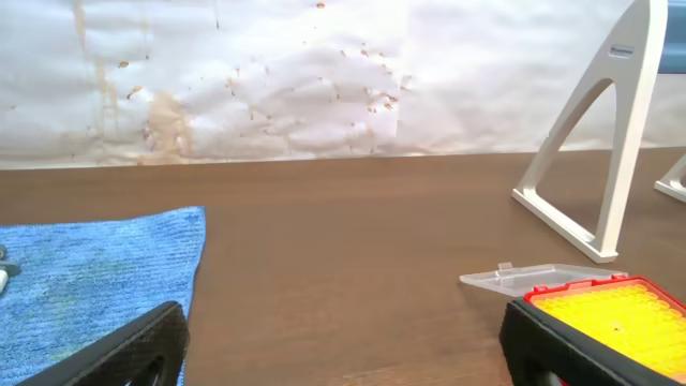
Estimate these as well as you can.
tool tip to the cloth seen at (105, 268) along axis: 20 centimetres.
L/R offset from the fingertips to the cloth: Left: 25 centimetres.
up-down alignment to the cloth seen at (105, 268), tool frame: Down: 16 centimetres.
